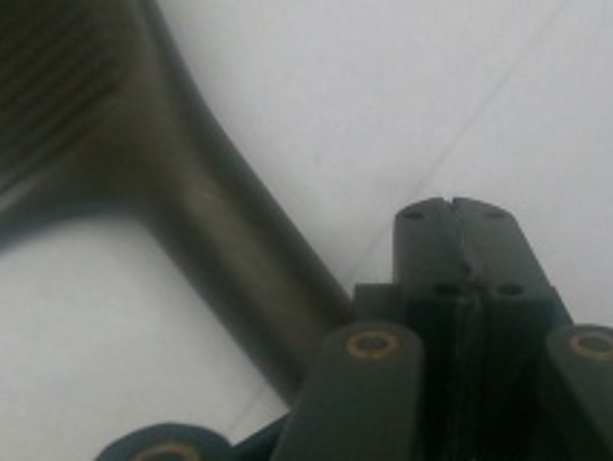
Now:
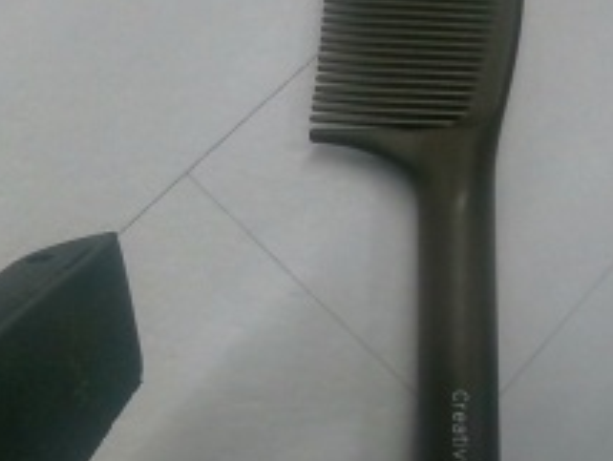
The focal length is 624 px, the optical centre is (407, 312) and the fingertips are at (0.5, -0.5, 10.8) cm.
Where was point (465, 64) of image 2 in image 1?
[69, 18]
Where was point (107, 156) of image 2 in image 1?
out of view
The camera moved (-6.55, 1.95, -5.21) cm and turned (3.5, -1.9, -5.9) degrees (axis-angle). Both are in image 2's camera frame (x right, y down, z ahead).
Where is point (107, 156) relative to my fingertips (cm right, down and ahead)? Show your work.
Same point in image 1: out of view, so can't triangulate
Depth: about 14.7 cm
Right of the camera = (x - centre x) * depth / focal length = (107 - 407) * 14.7 / 624 = -7.1 cm
Down from the camera = (y - centre y) * depth / focal length = (156 - 312) * 14.7 / 624 = -3.7 cm
From the fingertips = (right, down, depth) - fingertips = (-7.1, -3.7, 14.7) - (0.5, -0.5, 10.8) = (-7.6, -3.2, 3.9) cm
Between the fingers? no
